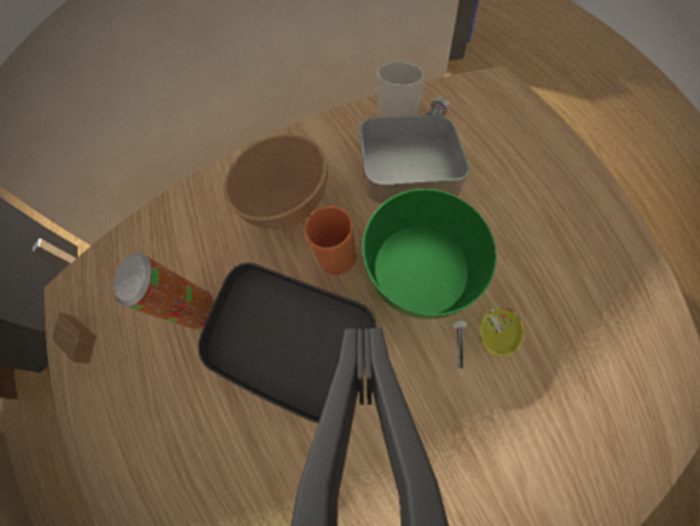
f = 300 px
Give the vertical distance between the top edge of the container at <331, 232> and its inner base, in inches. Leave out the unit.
2.8
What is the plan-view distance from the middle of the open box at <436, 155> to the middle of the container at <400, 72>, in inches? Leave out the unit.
5.0
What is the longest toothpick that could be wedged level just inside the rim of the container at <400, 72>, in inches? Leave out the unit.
2.6
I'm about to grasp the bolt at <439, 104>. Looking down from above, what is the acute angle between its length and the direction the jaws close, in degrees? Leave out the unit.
52
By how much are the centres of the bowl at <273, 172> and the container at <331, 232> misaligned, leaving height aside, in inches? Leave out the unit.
4.2
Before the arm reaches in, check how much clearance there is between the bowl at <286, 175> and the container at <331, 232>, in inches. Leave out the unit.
0.8
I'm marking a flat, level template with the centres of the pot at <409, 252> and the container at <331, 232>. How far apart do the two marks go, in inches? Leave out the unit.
4.0
